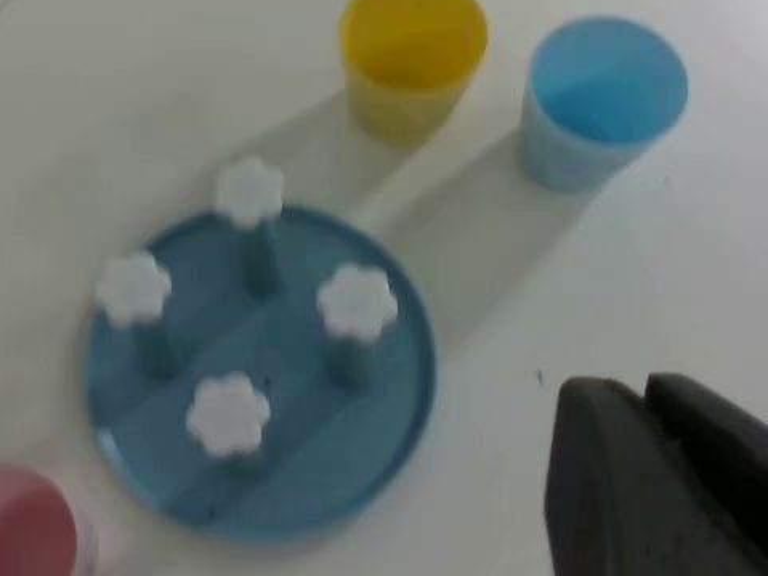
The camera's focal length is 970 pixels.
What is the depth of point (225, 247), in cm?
55.9
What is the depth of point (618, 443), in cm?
9.3
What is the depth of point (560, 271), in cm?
54.1
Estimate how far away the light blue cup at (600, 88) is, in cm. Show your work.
Real span ~ 9.3 cm
Opposite edges: (523, 157), (659, 37)
Span in the image = sqrt((659 - 523)**2 + (157 - 37)**2) = 181 px
Distance from the camera = focal length * real span / span in the image = 970 * 9.3 / 181 = 49.8 cm
